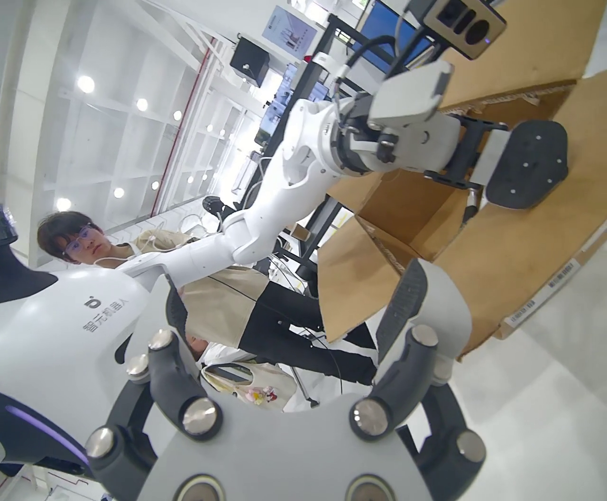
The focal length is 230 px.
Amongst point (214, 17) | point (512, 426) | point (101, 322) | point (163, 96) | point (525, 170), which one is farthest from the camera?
point (163, 96)

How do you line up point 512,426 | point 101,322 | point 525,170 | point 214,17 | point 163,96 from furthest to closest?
point 163,96, point 214,17, point 101,322, point 512,426, point 525,170

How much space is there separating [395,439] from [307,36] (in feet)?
11.295

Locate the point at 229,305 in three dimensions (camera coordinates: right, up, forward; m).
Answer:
(-0.289, -0.257, 0.993)

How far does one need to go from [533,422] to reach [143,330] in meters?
0.360

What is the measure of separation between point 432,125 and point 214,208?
1.888m

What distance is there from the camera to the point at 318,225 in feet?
3.386

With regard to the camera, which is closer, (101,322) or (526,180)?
(526,180)

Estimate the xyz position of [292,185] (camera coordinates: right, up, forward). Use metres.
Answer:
(-0.006, 0.081, 0.310)

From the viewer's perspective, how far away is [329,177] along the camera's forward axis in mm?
283

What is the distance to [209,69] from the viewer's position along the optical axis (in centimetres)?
420.5

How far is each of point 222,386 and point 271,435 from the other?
60.00 inches

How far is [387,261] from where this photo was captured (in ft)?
1.006

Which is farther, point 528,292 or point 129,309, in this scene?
point 129,309

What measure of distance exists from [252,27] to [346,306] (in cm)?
356.1

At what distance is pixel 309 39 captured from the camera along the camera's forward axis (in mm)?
2493

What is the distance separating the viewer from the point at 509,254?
0.550 feet

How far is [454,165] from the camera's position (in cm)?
17.2

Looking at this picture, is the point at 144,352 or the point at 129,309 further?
the point at 129,309

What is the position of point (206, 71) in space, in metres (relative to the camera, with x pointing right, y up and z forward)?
(-1.703, 3.321, 4.205)

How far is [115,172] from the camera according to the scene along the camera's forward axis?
3.992 m

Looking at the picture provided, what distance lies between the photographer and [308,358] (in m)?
1.107

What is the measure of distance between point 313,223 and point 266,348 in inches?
24.83
